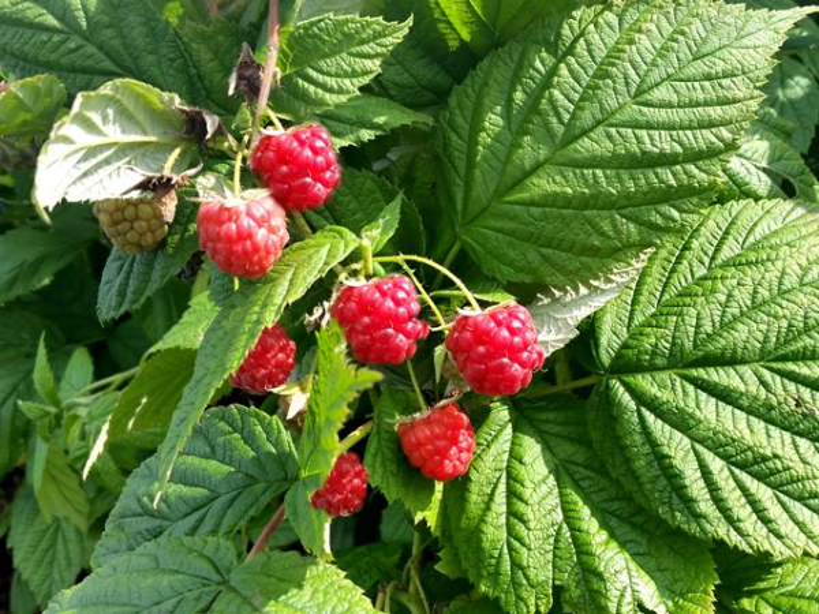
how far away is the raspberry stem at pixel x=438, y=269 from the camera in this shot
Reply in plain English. Estimated at 11.9 inches.
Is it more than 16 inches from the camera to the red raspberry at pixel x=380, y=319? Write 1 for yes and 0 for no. 0
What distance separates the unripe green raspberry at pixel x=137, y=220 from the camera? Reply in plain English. Roughly 11.9 inches from the viewpoint.
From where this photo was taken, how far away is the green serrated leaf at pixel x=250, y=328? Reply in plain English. 10.7 inches.
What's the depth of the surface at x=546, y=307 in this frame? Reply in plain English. About 12.5 inches.
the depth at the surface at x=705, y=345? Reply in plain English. Looks like 12.4 inches.
